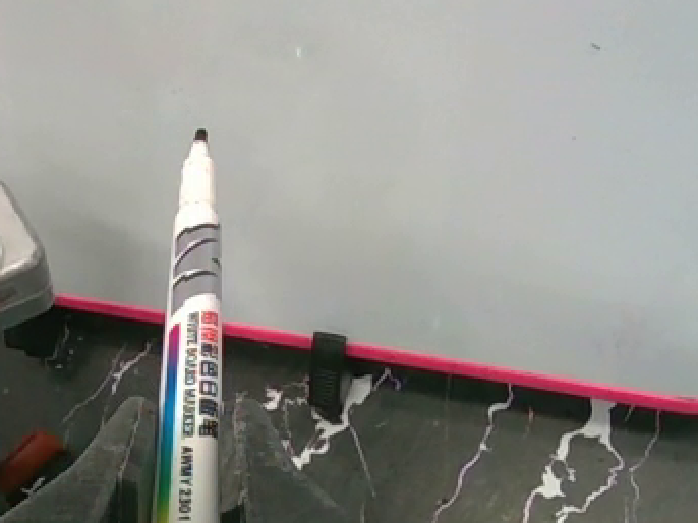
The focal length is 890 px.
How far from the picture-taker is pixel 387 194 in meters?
0.32

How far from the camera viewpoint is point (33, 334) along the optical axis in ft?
1.31

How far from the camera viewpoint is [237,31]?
1.033 ft

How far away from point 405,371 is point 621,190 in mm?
121

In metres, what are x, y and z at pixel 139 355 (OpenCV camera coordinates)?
(-0.098, 0.044, 0.403)

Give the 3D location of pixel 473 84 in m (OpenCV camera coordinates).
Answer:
(0.039, -0.057, 0.298)

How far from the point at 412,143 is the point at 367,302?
0.07 meters

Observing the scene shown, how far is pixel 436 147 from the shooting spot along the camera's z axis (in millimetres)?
311

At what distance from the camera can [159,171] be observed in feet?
1.14

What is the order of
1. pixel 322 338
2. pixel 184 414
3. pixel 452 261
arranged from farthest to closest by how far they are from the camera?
pixel 322 338 > pixel 452 261 > pixel 184 414

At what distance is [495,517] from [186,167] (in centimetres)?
20.9

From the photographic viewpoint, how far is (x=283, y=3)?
0.30 metres

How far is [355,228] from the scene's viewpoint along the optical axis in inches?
13.09

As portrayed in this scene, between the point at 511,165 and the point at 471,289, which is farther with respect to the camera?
the point at 471,289

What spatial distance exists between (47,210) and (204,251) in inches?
9.07

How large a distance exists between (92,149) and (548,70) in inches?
7.02

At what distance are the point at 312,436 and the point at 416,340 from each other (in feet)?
0.21

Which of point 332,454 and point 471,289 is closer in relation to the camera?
point 471,289

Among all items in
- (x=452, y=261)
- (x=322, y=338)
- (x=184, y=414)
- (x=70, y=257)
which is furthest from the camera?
(x=70, y=257)

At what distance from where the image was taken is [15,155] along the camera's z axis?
367mm

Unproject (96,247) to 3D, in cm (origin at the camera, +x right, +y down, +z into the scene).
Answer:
(-11.0, -0.6, 37.4)

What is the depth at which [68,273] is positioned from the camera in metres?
0.39

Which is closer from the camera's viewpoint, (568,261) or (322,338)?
(568,261)
